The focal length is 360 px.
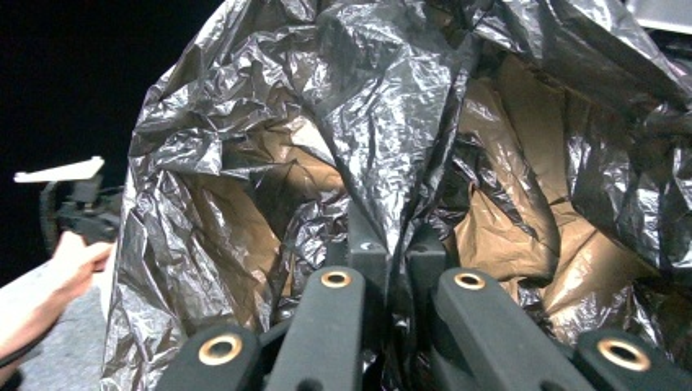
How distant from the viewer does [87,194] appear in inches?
18.61

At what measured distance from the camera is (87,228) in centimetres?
46.1

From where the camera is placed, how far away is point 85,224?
0.46 metres

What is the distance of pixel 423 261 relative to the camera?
0.252 ft

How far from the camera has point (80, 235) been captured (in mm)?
468
